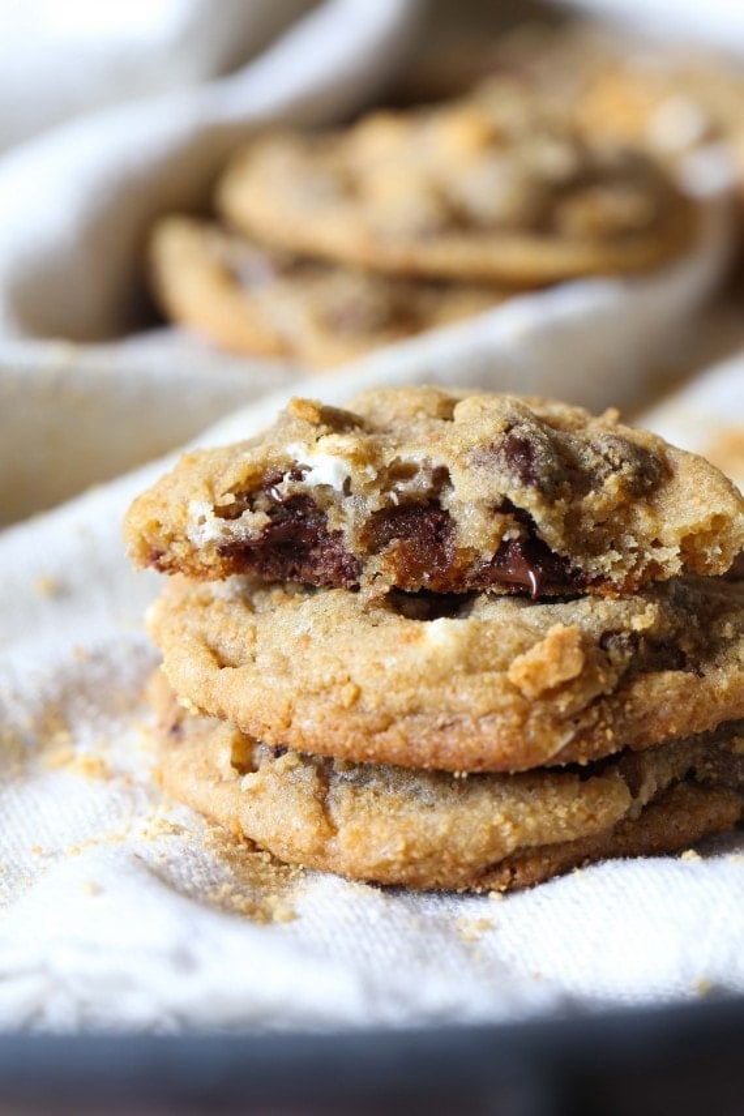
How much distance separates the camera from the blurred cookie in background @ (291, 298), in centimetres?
The depth is 35.6 cm.
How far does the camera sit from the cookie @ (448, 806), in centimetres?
Approximately 22.9 cm.
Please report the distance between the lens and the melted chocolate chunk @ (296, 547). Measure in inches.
I'd estimate 9.3 in.
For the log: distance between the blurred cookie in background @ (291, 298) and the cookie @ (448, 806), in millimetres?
They're about 150 mm apart.
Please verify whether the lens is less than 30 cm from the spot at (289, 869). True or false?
True
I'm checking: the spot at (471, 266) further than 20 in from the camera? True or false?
False
